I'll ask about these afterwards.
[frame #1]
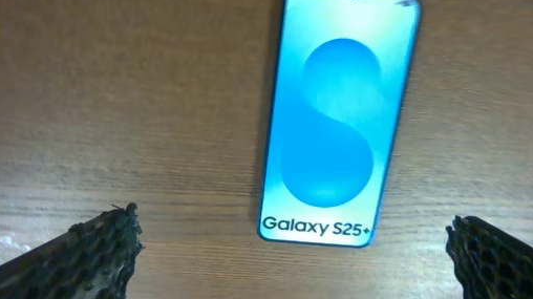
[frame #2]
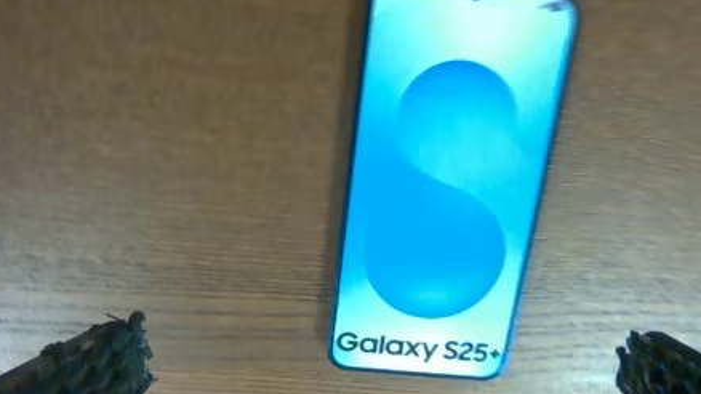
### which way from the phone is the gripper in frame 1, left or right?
left

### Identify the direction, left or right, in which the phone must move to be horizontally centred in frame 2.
left

